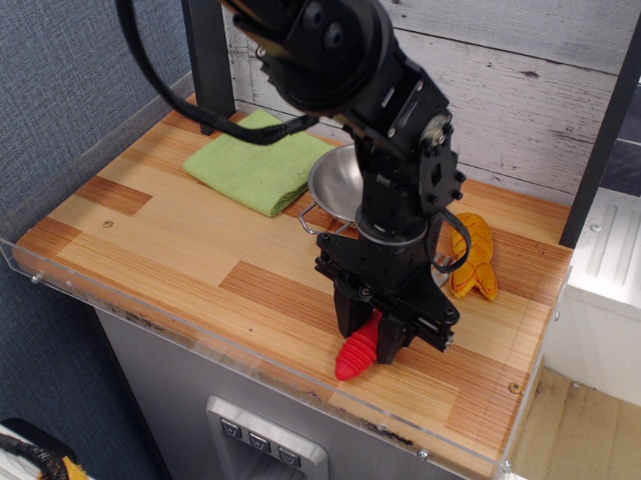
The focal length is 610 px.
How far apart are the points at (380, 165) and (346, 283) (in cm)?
9.4
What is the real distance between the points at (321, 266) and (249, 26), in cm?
22.6
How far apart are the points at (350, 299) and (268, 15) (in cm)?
22.9
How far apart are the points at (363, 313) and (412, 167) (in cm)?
13.1
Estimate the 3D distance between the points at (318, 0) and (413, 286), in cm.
20.8
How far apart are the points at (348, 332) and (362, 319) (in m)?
0.015
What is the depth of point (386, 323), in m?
0.368
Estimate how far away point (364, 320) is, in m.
0.418
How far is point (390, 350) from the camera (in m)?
0.381
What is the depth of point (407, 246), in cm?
32.7
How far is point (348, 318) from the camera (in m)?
0.396
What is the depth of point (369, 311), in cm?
41.7
